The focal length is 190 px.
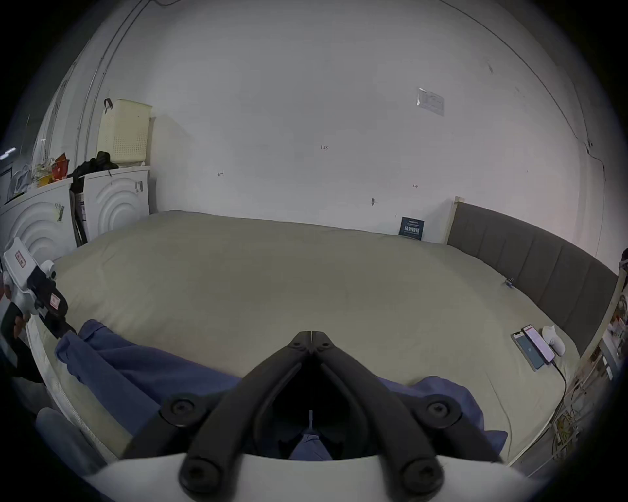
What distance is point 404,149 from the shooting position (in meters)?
0.958

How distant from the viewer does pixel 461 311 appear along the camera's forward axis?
38.4 centimetres

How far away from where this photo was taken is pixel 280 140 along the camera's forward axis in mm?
964

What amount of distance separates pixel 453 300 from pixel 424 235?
2.783 feet

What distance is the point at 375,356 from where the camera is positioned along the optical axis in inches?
10.56

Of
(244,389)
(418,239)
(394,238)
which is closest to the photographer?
(244,389)

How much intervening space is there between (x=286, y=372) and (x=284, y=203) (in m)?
1.104

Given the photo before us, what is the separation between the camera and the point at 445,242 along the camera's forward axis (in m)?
1.088

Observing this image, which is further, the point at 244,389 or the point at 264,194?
the point at 264,194

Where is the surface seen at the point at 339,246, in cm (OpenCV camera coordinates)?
(10.2, -1.8, 74.6)

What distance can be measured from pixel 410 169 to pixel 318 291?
3.370 feet

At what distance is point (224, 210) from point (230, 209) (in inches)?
1.61

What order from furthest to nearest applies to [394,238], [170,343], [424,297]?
[394,238] → [424,297] → [170,343]

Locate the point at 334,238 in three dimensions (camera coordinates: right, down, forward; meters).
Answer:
(0.093, -0.062, 0.855)

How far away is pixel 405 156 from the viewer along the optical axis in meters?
0.973

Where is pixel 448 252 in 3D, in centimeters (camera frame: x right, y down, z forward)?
(73.3, 0.8, 84.4)

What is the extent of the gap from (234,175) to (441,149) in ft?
4.496

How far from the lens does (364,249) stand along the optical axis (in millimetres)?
755

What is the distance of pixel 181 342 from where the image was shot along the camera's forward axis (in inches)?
9.11

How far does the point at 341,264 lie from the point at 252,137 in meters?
0.942

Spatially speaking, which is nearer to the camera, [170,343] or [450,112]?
[170,343]

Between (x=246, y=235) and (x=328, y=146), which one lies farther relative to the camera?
(x=328, y=146)

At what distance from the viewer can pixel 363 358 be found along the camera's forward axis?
26.4 centimetres
